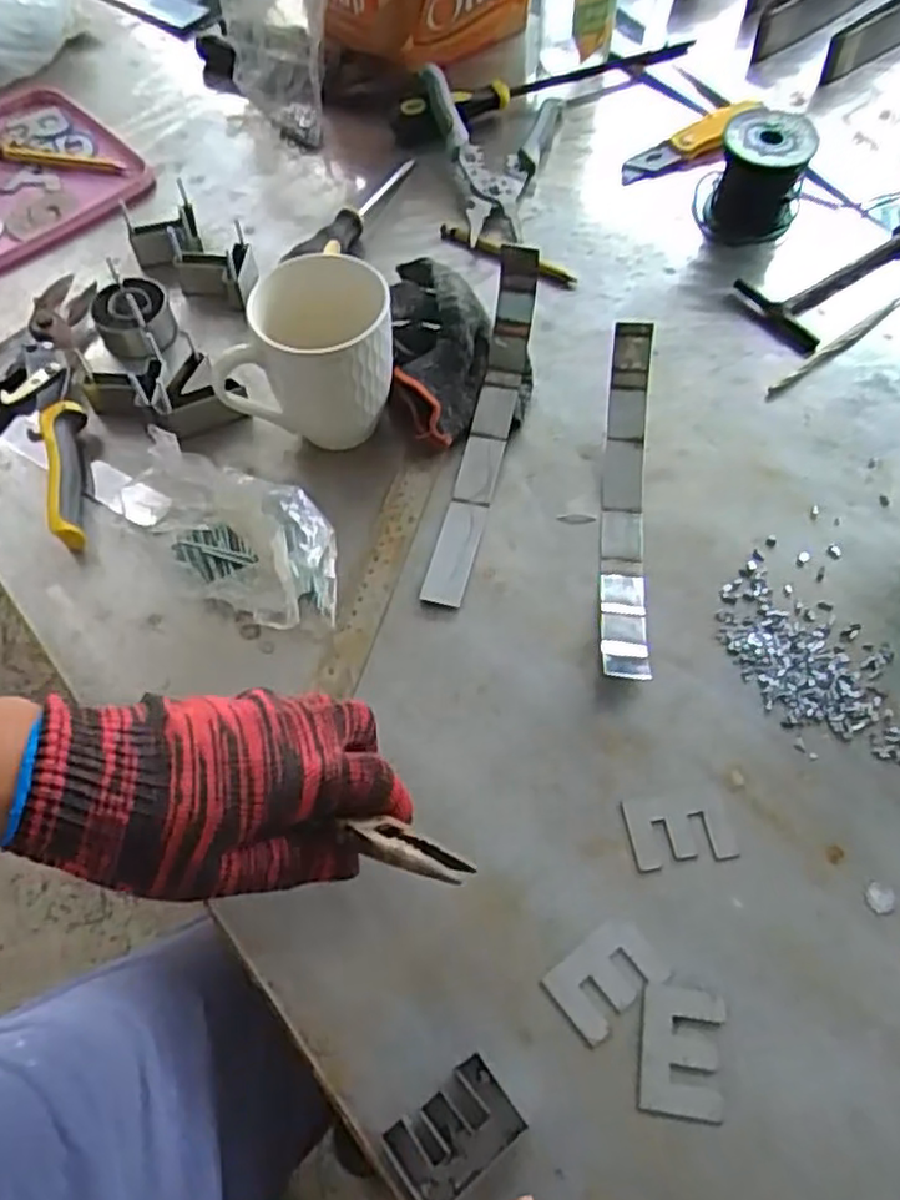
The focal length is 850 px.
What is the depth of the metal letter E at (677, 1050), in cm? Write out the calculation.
Edge pixels: (681, 986), (678, 1119)
Physical span ≈ 6.2 cm
Apparent span = √((681 − 678)² + (1119 − 986)²) = 133 px
Distance from the camera = focal length × physical span ÷ apparent span = 850 × 6.2 ÷ 133 = 39.6 cm
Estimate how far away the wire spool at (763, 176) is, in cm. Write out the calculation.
Edge pixels: (777, 109), (731, 246)
Physical span ≈ 11.3 cm
Apparent span = √((777 − 731)² + (246 − 109)²) = 145 px
Distance from the camera = focal length × physical span ÷ apparent span = 850 × 11.3 ÷ 145 = 66.2 cm
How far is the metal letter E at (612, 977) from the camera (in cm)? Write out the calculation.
Edge pixels: (564, 1016), (647, 942)
Physical span ≈ 5.4 cm
Apparent span = √((647 − 564)² + (1016 − 942)²) = 111 px
Distance from the camera = focal length × physical span ÷ apparent span = 850 × 5.4 ÷ 111 = 41.4 cm
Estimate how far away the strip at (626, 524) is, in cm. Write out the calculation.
Edge pixels: (626, 322), (624, 681)
Physical span ≈ 22.5 cm
Apparent span = √((626 − 624)² + (681 − 322)²) = 359 px
Distance from the camera = focal length × physical span ÷ apparent span = 850 × 22.5 ÷ 359 = 53.3 cm
